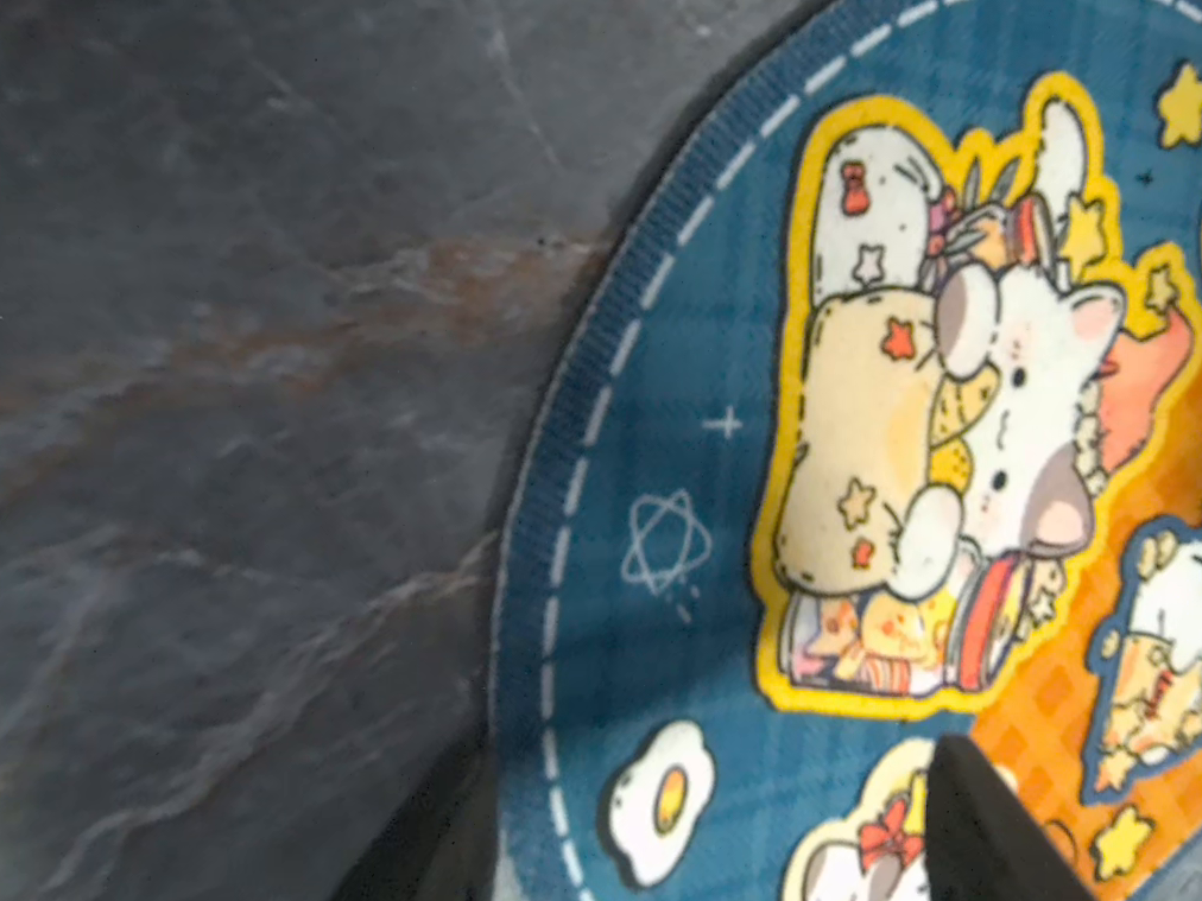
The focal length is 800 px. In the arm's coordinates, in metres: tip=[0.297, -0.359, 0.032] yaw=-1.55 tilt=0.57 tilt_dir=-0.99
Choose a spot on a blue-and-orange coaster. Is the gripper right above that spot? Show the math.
Blue-and-orange coaster: at (938, 422)
Spot straight below the gripper: (651, 736)
Offset right in the image ≈ 0.045 m
Offset up in the image ≈ 0.034 m
Image right, in the arm's axes = (cos(yaw), sin(yaw)) = (cos(-1.55), sin(-1.55)) = (0.021, -1.000)
Image up, in the arm's axes = (-sin(yaw), cos(yaw)) = (1.000, 0.021)
Move = offset right × image right + offset up × image up = 0.045 × (0.021, -1.000) + 0.034 × (1.000, 0.021) = (0.035, -0.044) m
Target = tip + move = (0.297, -0.359) + (0.035, -0.044) = (0.332, -0.403) m
Length of the move = √(0.035² + (-0.044)²) = 0.056 m
Lined up (within 0.02 m)? 0.056 ≥ 0.02, so no
